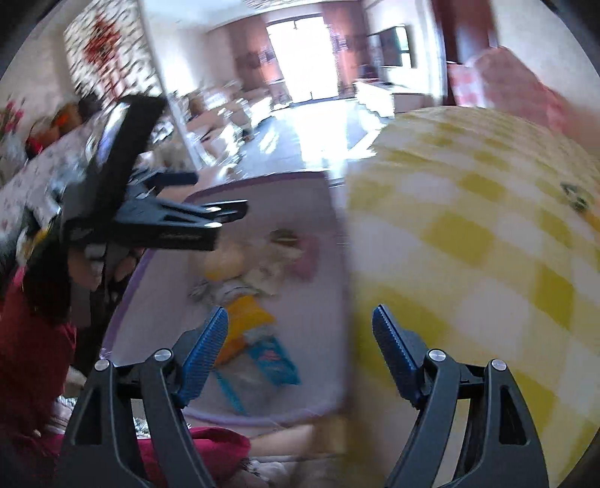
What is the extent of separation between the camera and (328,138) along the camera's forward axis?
2.584 metres

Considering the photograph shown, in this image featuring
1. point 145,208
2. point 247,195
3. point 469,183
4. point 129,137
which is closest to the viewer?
point 129,137

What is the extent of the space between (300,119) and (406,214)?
154.04 inches

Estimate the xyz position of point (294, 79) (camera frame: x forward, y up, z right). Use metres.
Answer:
(3.976, 3.628, -0.148)

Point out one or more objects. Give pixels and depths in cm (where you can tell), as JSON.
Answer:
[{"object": "bright window", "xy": [300, 56]}, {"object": "yellow checked cloth", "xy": [488, 244], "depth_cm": 16.0}, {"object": "purple-rimmed bin", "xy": [330, 263], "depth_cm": 34.8}, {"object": "yellow packet", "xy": [246, 323], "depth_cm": 26.6}, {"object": "TV", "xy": [394, 47]}]

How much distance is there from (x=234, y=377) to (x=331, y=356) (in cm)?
12.1

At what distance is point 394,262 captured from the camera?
173mm

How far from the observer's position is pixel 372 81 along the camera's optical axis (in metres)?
3.310

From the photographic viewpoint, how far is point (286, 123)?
3.491 meters

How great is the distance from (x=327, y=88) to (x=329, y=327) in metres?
5.284

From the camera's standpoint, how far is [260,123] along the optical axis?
377.8cm

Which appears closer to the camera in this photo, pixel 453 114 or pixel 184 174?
pixel 184 174

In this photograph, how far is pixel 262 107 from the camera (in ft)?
11.838

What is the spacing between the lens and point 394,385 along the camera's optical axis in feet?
0.372

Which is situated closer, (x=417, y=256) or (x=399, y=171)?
(x=417, y=256)

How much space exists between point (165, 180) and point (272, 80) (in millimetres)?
5149

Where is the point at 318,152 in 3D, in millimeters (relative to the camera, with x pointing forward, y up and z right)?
(2323, 1038, 187)

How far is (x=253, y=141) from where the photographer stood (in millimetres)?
3080
